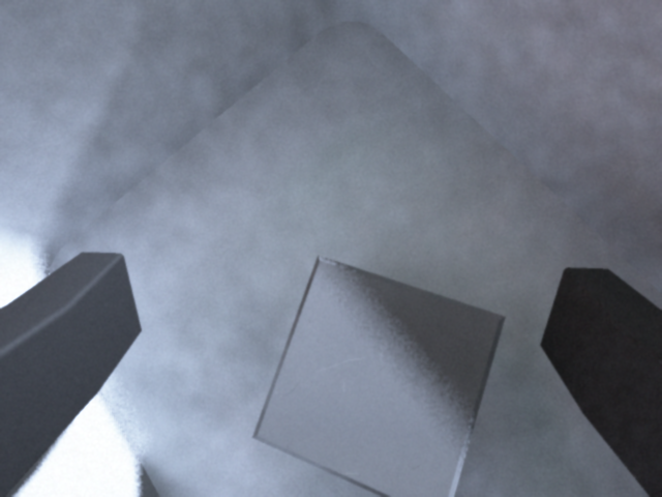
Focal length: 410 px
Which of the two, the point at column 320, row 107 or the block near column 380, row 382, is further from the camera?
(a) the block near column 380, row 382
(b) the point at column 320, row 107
b

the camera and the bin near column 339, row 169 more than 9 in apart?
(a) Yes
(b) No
b

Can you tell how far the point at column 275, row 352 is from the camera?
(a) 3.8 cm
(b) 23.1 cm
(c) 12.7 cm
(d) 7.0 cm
c

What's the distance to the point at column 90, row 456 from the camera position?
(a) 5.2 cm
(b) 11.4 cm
b

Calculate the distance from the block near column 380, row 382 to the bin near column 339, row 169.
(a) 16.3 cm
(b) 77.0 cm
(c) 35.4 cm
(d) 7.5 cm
d

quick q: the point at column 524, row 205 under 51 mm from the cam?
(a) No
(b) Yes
a

